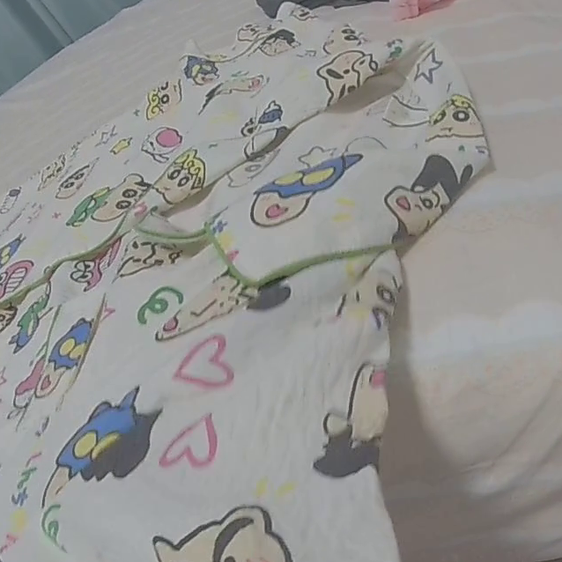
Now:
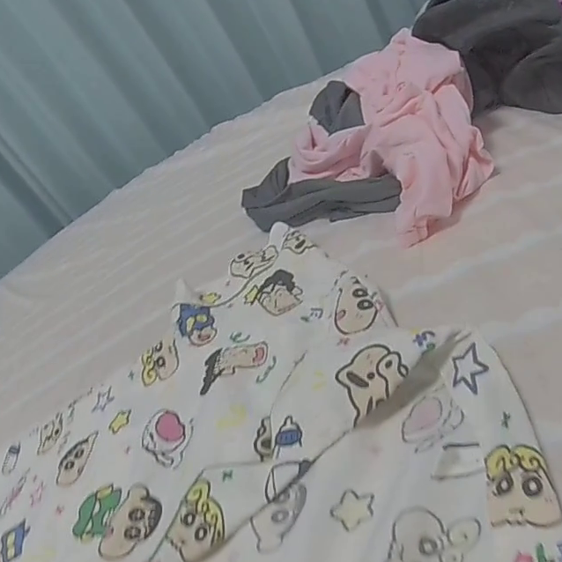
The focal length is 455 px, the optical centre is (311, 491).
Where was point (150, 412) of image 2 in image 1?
[150, 132]
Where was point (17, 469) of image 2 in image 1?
[16, 205]
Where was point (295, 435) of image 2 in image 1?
[276, 113]
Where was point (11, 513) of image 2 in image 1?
[8, 235]
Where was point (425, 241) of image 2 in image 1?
[415, 17]
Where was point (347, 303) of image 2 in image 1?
[336, 38]
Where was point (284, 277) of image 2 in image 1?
[285, 34]
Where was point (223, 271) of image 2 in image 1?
[230, 40]
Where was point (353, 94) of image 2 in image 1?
out of view
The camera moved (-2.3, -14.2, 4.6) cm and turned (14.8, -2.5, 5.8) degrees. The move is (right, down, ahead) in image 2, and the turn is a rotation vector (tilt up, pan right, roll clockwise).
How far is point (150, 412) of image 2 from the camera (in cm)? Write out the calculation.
In image 1: (150, 132)
Lens distortion: too large to triangulate
Depth ~ 35.9 cm
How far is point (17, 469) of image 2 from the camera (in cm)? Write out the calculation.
In image 1: (16, 205)
Lens distortion: too large to triangulate
Depth ~ 42.8 cm
